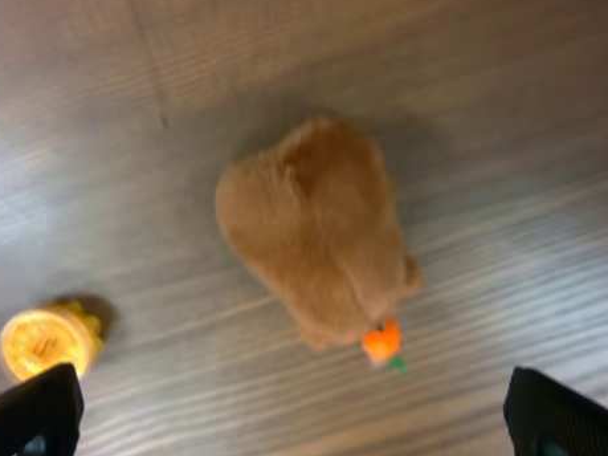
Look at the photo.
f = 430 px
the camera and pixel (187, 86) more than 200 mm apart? Yes
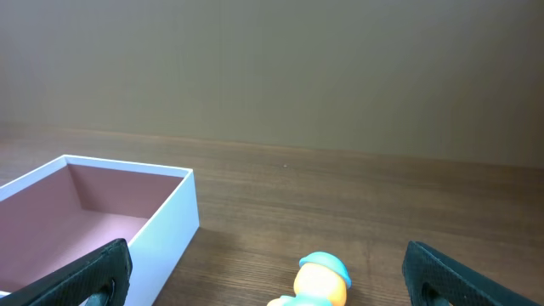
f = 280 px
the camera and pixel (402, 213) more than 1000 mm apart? No
